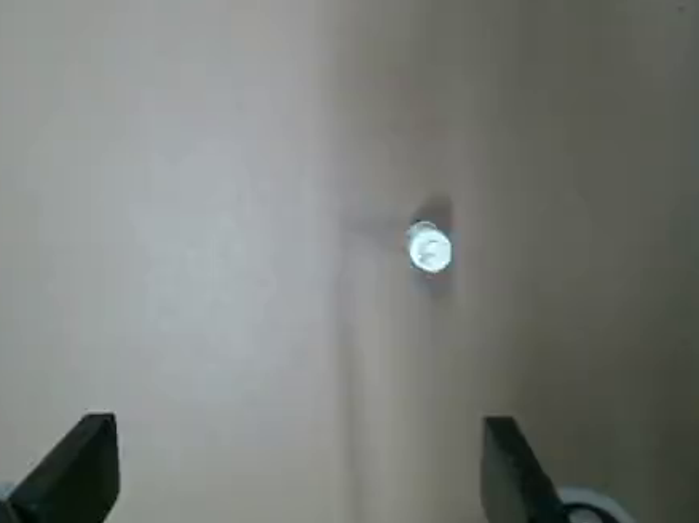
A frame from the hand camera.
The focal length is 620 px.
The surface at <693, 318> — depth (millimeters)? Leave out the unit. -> 593
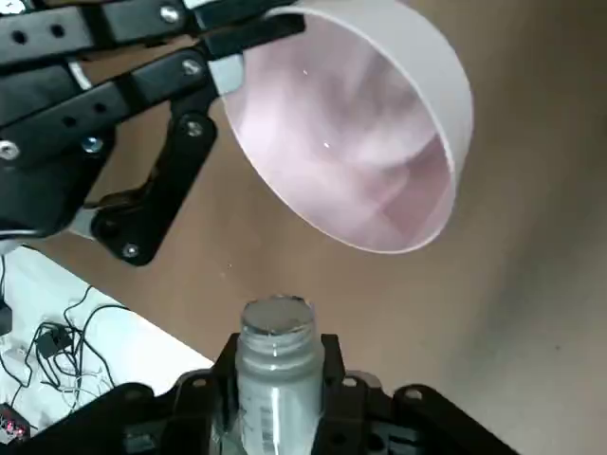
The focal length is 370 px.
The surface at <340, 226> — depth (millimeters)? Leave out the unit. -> 199
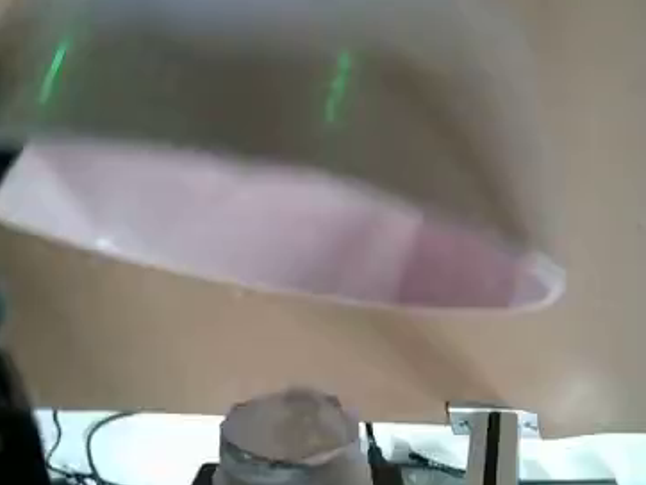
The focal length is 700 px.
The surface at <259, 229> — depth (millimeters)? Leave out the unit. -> 197
